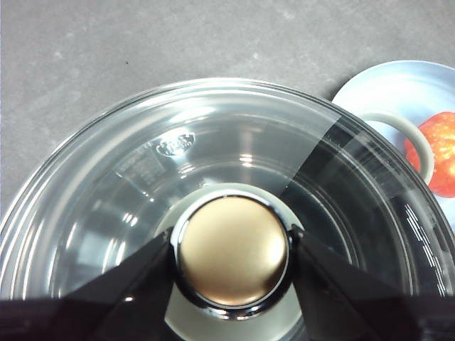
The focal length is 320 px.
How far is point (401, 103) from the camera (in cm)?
37.1
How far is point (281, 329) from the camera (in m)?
0.120
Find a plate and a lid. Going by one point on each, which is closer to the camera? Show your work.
Plate: at (411, 89), depth ≈ 37.5 cm
Lid: at (125, 177), depth ≈ 19.9 cm
Comparison: 19.9 < 37.5
Closer to the camera: lid
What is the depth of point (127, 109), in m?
0.189
